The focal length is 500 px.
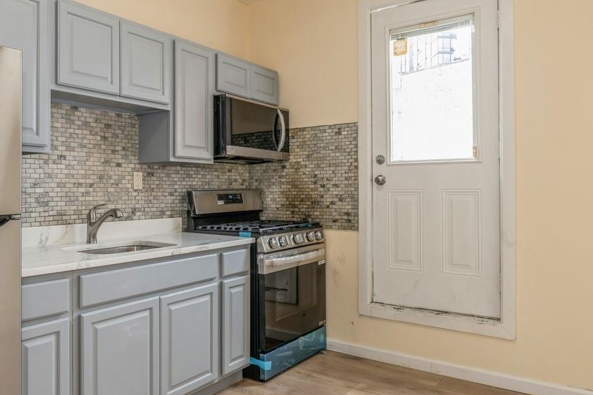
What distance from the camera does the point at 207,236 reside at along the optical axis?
2936mm

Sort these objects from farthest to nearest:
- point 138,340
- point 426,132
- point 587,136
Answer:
point 426,132, point 587,136, point 138,340

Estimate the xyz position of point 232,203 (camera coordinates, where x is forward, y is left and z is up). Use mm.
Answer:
(3616, 472, -45)

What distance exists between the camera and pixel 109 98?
96.8 inches

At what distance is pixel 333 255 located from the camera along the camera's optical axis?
356 cm

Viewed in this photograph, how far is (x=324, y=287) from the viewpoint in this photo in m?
3.57

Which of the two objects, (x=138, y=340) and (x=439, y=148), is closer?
(x=138, y=340)

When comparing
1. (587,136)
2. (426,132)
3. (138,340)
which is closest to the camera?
(138,340)

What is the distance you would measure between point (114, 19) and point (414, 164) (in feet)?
6.40

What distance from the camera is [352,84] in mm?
3470

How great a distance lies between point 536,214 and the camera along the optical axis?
287cm

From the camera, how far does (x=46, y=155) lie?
8.13 feet

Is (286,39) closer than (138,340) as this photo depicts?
No

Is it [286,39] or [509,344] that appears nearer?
[509,344]

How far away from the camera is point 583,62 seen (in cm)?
272

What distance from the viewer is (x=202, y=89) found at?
306cm

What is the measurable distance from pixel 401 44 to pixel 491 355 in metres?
1.98

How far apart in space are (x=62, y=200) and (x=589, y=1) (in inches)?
116

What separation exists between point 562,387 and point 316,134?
6.92 feet

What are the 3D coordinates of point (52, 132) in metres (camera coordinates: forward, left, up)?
(2.54, 1.28, 0.34)

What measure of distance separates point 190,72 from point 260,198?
1.21m

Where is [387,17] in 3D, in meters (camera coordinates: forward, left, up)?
(3.32, -0.58, 1.18)

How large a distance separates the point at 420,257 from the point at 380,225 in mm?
326
